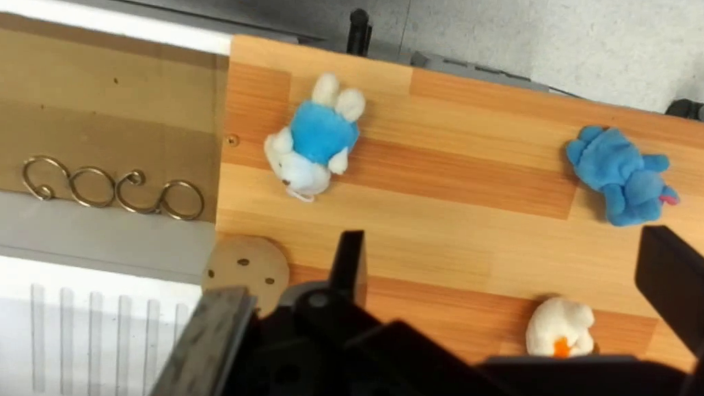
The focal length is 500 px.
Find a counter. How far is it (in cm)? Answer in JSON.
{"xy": [463, 232], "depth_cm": 32.9}
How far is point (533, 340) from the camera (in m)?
0.341
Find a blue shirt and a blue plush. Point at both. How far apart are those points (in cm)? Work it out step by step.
Blue shirt: pixel (320, 133), depth ~ 27.3 cm
Blue plush: pixel (621, 174), depth ~ 30.4 cm
Difference across the image ~ 17.8 cm
Depth difference = 30.4 - 27.3 = 3.1 cm
Distance = sqrt(difference across the image**2 + depth difference**2) = sqrt(17.8**2 + 3.1**2) = 18.1 cm
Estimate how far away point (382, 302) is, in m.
0.341
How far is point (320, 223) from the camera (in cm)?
32.1
